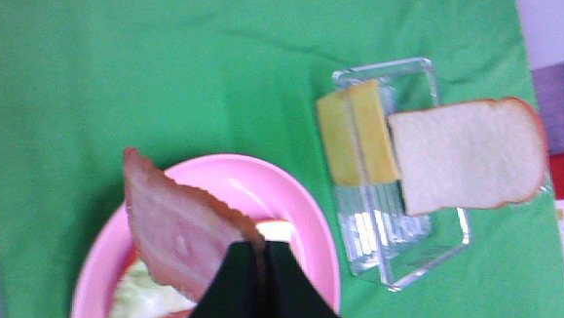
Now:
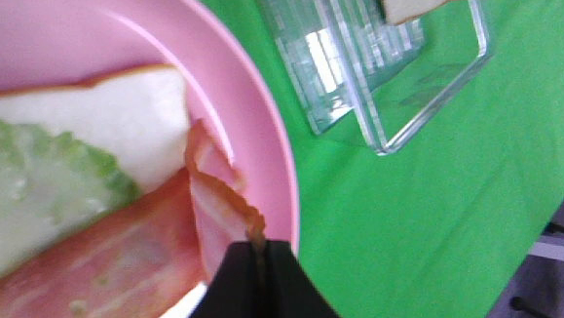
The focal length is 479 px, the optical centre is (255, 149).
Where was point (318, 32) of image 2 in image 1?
[362, 213]
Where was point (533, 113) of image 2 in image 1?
[519, 297]
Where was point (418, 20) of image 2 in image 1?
[427, 216]
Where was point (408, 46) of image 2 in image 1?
[420, 231]
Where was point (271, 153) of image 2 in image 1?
[330, 276]
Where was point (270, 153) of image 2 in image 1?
[329, 276]
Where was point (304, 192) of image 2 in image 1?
[344, 309]
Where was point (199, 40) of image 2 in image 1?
[303, 210]
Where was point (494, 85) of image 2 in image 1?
[485, 269]
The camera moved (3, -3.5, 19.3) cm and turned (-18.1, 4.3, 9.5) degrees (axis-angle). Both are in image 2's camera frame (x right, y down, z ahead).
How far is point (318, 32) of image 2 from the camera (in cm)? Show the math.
Same point in image 1: (362, 213)
Lens distortion: small
With the camera's turn undone = (362, 213) rotated by (18.1, -4.3, -9.5) degrees = (322, 45)
Shift in y = 45 - 32 = 13 px
Pixels from centre = 45 - 149 = -104 px
Depth = (focal length * move down - pixels from centre * move ahead) / shift = (479 * (-3.5) - (-104) * 19.3) / 13 = (-1676.5 - (-2007.2)) / 13 = 330.7 / 13 = 25.4 cm
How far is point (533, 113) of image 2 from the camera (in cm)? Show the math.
Same point in image 1: (519, 297)
Lens distortion: small
With the camera's turn undone = (519, 297) rotated by (18.1, -4.3, -9.5) degrees = (474, 100)
Shift in x = 474 - 533 = -59 px
Pixels from centre = 474 - 255 = 219 px
Depth = (focal length * move right - pixels from centre * move ahead) / shift = (479 * 3 - 219 * 19.3) / (-59) = (1437 - 4226.7) / (-59) = -2789.7 / (-59) = 47.3 cm
